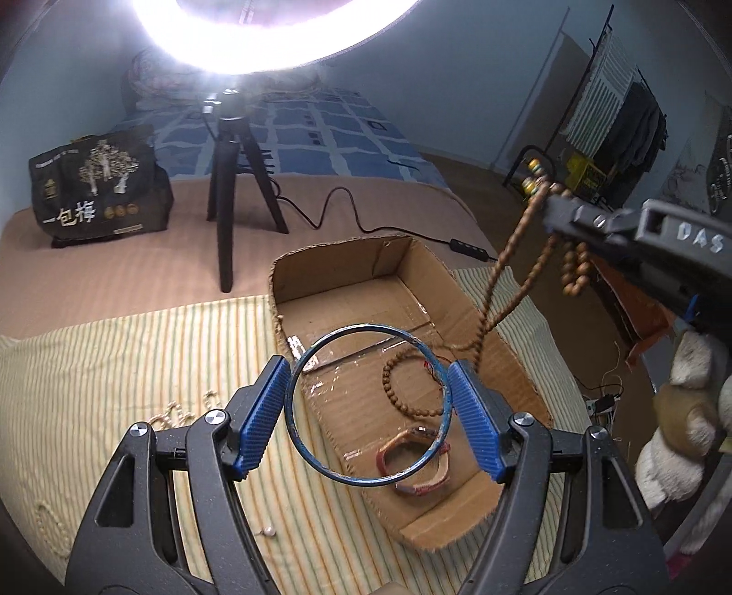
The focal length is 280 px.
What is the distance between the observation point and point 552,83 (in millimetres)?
1265

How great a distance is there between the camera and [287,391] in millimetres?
108

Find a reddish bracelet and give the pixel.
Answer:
(389, 451)

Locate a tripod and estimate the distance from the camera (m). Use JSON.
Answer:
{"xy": [229, 183], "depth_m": 0.232}

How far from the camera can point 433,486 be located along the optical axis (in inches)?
6.88

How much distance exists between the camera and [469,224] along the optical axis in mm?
506

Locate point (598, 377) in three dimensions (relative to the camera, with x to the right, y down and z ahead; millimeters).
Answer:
(912, 345, 790)

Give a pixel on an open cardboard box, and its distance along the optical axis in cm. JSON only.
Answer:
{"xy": [526, 385], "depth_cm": 22.0}

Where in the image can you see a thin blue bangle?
(293, 398)

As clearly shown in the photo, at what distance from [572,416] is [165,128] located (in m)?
1.035

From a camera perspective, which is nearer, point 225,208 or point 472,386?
point 472,386

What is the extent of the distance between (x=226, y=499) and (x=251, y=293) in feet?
0.870

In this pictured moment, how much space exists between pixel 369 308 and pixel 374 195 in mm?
247

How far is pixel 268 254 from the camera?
1.072ft

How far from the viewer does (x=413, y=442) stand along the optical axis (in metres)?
0.213

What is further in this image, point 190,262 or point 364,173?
point 364,173

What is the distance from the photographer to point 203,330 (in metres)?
0.235

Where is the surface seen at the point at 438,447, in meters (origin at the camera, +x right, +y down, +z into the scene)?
(0.030, 0.067, 0.104)

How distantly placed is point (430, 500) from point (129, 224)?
0.452 m

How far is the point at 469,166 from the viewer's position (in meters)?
1.751

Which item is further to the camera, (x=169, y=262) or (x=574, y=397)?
(x=574, y=397)

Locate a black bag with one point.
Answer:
(99, 188)

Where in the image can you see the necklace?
[512,246]
